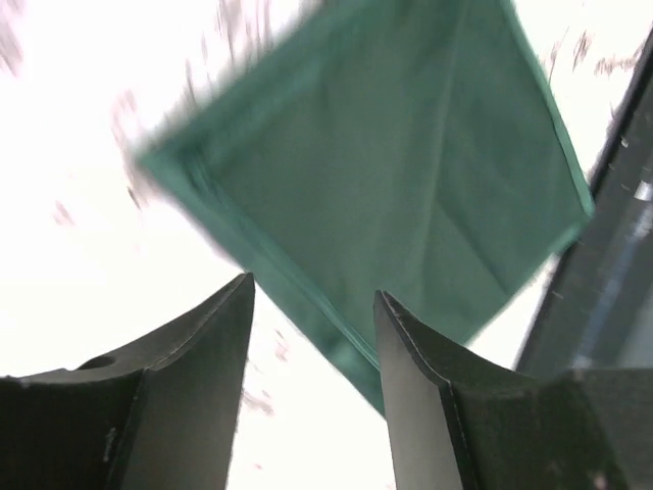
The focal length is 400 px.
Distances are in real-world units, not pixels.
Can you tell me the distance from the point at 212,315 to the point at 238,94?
140mm

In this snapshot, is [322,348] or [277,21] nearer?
[277,21]

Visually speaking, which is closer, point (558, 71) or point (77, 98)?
point (77, 98)

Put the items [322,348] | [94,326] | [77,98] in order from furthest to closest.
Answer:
[322,348] → [94,326] → [77,98]

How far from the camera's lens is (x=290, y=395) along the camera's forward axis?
0.831ft

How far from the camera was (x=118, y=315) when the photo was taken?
0.675 feet

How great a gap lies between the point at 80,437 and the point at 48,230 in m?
0.172

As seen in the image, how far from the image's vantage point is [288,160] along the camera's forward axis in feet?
0.735

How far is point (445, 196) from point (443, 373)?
210mm

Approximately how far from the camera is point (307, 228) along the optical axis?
0.236 m

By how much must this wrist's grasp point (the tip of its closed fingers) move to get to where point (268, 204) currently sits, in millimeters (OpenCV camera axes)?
(-27, -44, 75)

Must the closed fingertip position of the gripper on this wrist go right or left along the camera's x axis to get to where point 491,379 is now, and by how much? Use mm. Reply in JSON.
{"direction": "right", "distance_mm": 34}

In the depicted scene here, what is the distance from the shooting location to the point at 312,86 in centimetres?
22.1

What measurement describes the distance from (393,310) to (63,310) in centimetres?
17.0

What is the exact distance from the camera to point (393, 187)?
25.1 centimetres

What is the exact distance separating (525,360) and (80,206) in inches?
13.38

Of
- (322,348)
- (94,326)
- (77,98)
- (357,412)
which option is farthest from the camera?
(357,412)

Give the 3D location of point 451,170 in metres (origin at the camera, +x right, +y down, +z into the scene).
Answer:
(0.081, -0.052, 0.265)

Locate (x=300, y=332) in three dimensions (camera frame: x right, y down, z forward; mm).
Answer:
(-18, 51, 247)

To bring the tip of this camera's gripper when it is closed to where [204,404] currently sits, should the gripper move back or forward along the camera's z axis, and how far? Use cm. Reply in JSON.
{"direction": "back", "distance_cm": 5.9}

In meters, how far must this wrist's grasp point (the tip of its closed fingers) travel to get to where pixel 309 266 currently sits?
0.092

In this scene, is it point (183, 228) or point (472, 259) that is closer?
point (183, 228)

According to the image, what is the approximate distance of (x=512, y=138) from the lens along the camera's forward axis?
10.99 inches

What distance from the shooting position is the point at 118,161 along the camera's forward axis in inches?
7.58

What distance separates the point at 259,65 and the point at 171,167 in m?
0.070

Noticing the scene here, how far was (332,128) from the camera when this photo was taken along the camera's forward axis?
230mm

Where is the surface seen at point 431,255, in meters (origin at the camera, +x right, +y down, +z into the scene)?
(0.069, 0.004, 0.272)
